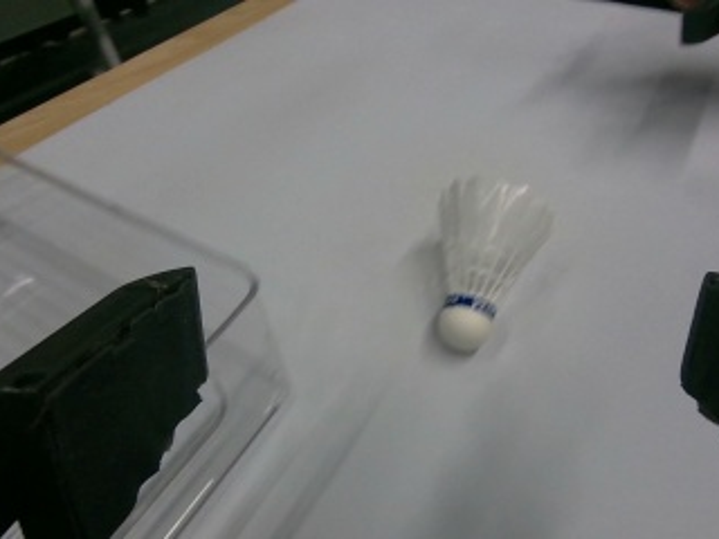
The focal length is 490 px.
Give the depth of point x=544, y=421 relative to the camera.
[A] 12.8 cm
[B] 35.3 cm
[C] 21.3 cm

C

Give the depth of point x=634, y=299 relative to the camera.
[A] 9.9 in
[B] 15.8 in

A

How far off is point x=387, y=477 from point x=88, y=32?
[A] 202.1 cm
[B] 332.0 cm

A

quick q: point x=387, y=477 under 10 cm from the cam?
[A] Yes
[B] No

B

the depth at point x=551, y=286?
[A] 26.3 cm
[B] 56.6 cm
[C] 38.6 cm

A

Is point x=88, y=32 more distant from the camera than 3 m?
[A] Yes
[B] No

B

